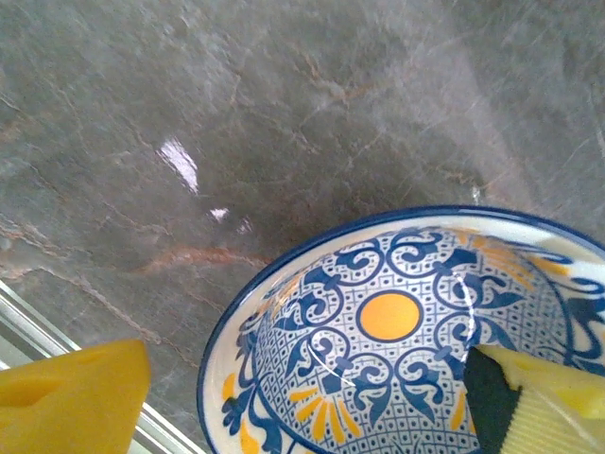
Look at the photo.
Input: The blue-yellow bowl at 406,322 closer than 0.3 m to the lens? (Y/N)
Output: Y
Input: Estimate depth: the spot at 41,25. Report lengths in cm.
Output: Approx. 11.0 cm
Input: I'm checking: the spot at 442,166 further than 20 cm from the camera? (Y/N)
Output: N
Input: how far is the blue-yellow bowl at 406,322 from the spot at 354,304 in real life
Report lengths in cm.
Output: Approx. 2.2 cm
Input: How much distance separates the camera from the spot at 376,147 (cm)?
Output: Approx. 12.2 cm
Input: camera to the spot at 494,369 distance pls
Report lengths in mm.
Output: Approx. 79 mm
